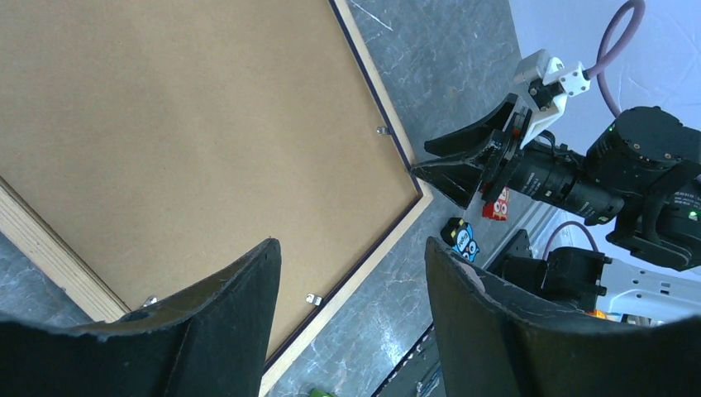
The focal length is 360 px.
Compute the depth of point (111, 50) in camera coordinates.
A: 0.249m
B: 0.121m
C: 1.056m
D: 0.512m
A
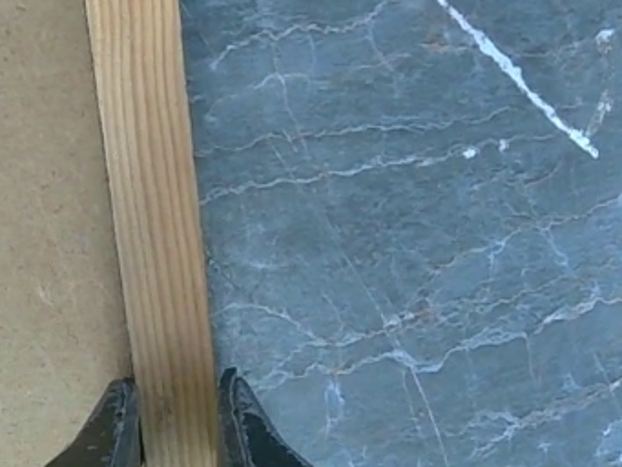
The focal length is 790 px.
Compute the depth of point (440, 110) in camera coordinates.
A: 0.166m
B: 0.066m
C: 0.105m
A
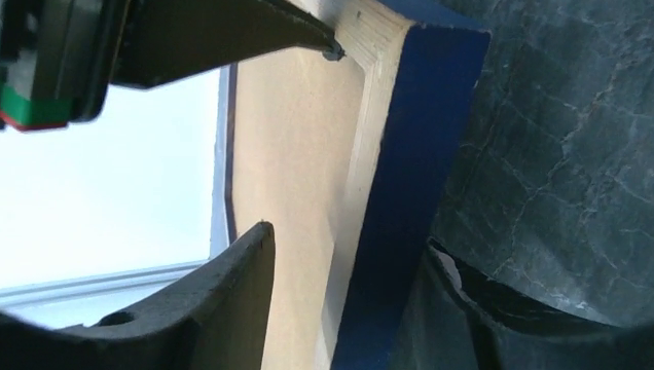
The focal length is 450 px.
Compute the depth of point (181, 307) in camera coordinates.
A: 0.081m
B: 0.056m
A
